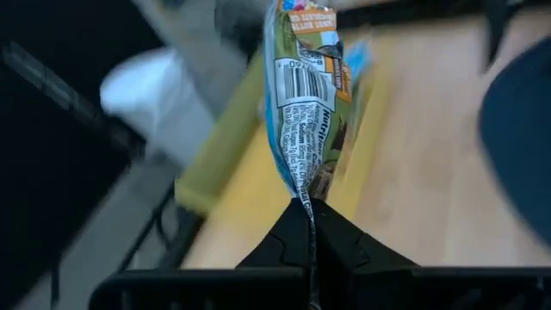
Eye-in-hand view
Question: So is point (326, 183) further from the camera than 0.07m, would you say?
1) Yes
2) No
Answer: 1) Yes

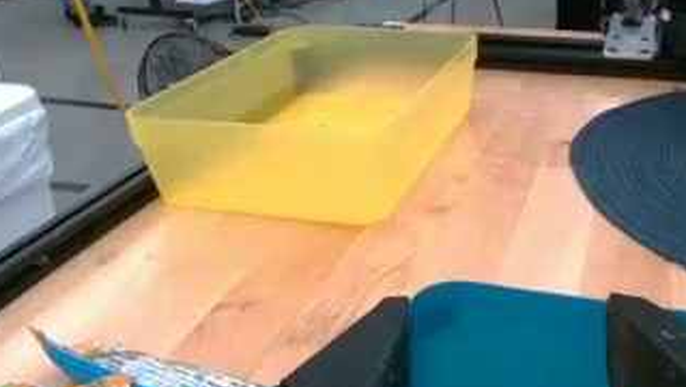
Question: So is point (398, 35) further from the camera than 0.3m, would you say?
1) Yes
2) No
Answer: 1) Yes

